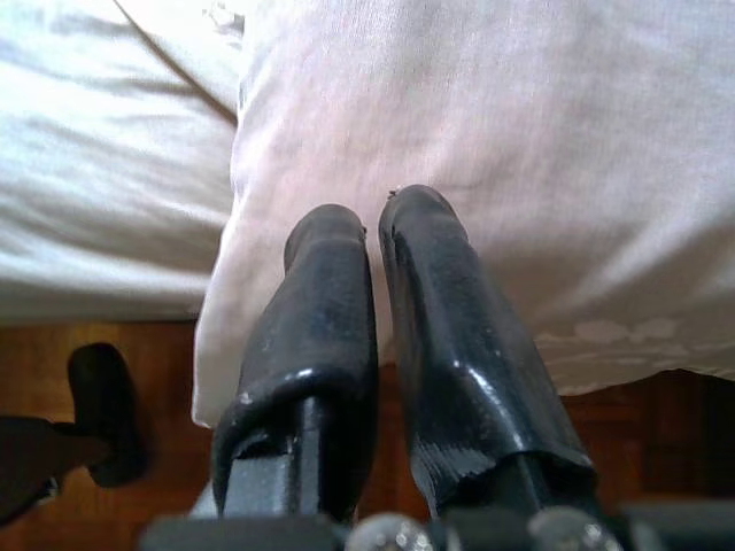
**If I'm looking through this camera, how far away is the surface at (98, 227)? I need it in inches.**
Estimated at 8.1 inches.

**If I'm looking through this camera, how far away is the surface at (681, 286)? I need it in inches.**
Estimated at 6.7 inches.

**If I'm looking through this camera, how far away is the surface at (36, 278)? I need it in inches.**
Estimated at 8.4 inches.

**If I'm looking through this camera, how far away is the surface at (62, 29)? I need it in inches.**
Estimated at 8.1 inches.

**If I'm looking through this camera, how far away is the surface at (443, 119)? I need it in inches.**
Estimated at 5.6 inches.

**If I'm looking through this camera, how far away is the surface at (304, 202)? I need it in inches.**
Estimated at 5.9 inches.

